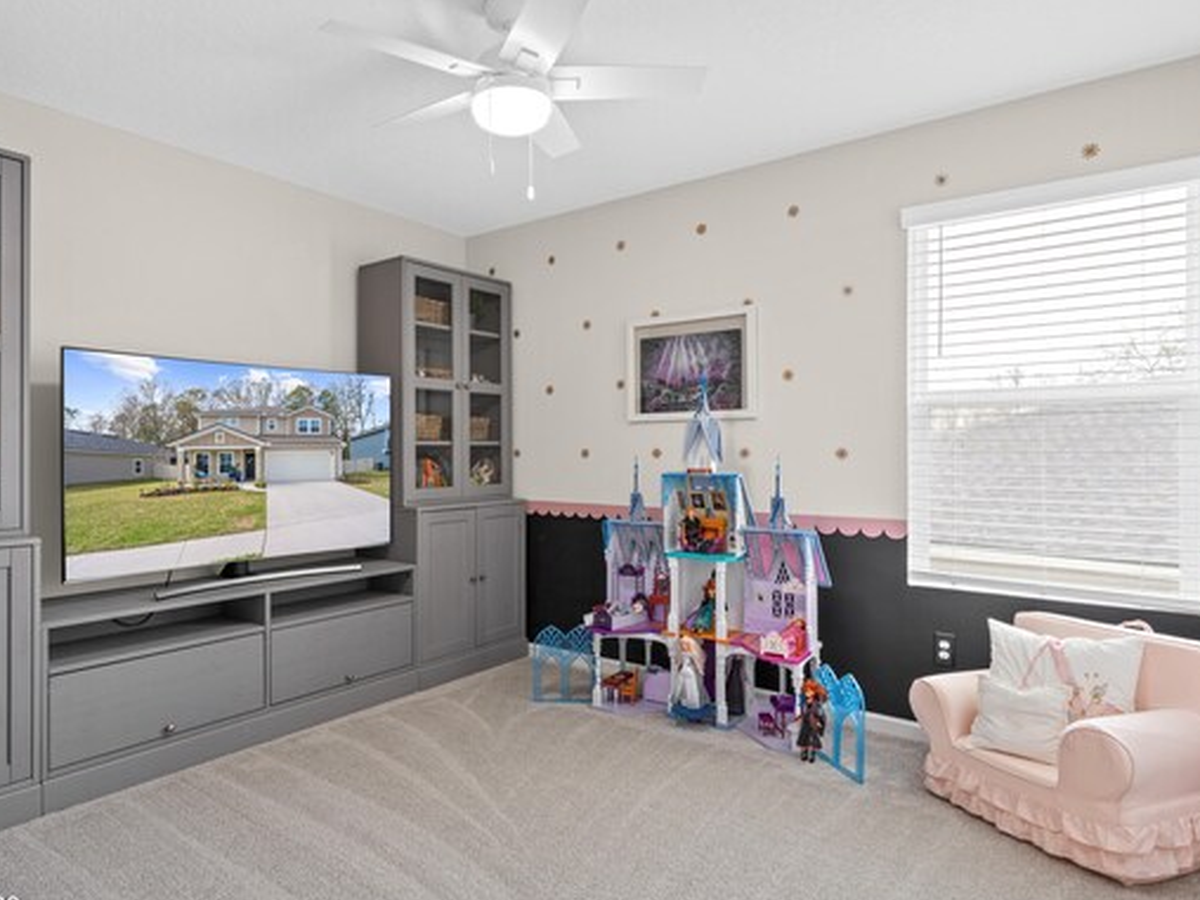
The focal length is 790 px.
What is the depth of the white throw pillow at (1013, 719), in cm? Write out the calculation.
Edge pixels: (977, 706), (1068, 724)
True size ≈ 30.2 cm
Size in pixels = √((1068 − 977)² + (724 − 706)²) = 93 px
Distance from the camera = focal length × true size ÷ size in pixels = 790 × 30.2 ÷ 93 = 256.5 cm
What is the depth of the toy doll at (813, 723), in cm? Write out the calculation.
Edge pixels: (814, 675), (808, 763)
True size ≈ 34.1 cm
Size in pixels = √((814 − 808)² + (763 − 675)²) = 88 px
Distance from the camera = focal length × true size ÷ size in pixels = 790 × 34.1 ÷ 88 = 306.1 cm
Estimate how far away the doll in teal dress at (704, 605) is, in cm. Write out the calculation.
Edge pixels: (715, 574), (691, 630)
True size ≈ 28.4 cm
Size in pixels = √((715 − 691)² + (630 − 574)²) = 61 px
Distance from the camera = focal length × true size ÷ size in pixels = 790 × 28.4 ÷ 61 = 367.8 cm
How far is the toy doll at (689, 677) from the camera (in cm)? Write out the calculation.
Edge pixels: (683, 634), (693, 710)
True size ≈ 34.0 cm
Size in pixels = √((693 − 683)² + (710 − 634)²) = 77 px
Distance from the camera = focal length × true size ÷ size in pixels = 790 × 34.0 ÷ 77 = 348.8 cm
